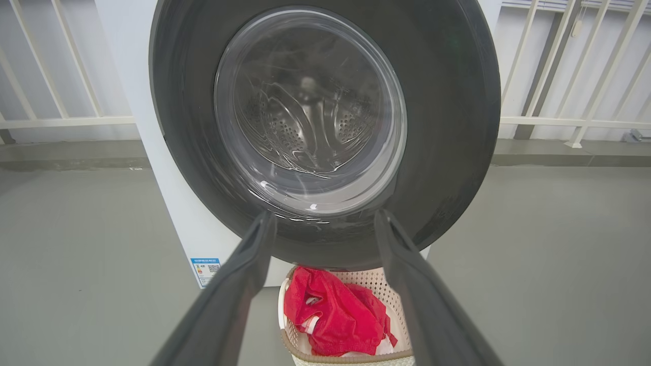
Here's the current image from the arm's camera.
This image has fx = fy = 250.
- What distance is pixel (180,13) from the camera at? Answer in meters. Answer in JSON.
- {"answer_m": 0.300}
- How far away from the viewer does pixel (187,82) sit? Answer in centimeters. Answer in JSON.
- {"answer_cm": 35.5}
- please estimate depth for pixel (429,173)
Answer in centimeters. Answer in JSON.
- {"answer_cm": 31.8}
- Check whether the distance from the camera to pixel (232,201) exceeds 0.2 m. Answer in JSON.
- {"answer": true}
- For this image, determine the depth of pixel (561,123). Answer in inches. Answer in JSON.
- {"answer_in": 48.9}
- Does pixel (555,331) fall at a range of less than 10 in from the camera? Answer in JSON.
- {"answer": false}
